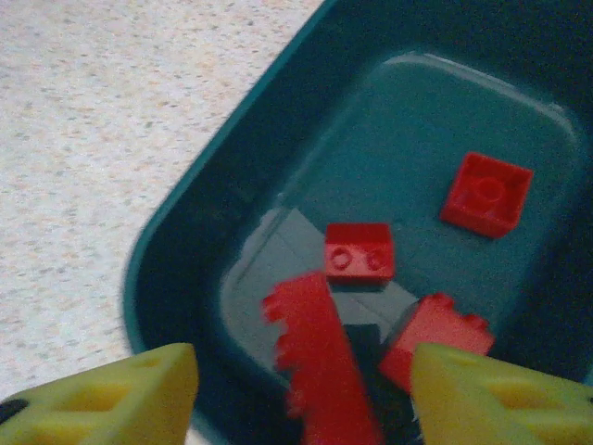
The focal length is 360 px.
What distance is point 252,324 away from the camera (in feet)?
0.64

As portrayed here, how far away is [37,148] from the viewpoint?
0.836 ft

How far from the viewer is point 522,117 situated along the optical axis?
207 mm

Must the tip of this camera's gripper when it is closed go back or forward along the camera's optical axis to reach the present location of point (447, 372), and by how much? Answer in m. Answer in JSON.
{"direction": "back", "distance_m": 0.020}

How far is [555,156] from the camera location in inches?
7.78

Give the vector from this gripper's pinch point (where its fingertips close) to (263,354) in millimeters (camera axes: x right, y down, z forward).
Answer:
(-19, 32, 95)

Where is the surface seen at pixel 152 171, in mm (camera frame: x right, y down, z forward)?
(-95, -35, 235)

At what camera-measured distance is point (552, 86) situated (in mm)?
198

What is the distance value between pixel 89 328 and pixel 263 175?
0.441 feet

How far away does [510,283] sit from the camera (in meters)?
0.18

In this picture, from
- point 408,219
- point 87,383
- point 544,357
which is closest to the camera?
point 87,383

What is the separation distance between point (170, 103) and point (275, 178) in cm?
10.4

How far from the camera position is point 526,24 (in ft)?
0.59

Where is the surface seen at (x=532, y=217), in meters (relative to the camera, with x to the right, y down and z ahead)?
(0.123, -0.005, 0.189)

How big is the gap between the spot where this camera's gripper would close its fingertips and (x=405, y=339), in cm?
7.4

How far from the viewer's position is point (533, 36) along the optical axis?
0.604ft

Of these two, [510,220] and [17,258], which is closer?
[510,220]

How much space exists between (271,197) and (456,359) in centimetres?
14.7

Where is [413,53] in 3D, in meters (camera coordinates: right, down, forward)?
(0.072, -0.108, 0.225)

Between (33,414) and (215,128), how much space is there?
204 millimetres

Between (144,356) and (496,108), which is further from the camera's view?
(496,108)

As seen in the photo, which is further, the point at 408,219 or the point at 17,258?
the point at 17,258

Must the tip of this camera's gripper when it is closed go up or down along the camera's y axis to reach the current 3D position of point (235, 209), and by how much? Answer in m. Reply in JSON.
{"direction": "up", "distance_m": 0.044}

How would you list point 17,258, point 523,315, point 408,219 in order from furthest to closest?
point 17,258 > point 408,219 > point 523,315

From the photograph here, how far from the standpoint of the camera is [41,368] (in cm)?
20.5

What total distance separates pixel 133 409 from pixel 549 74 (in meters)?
0.24

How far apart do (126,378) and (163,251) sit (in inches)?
3.62
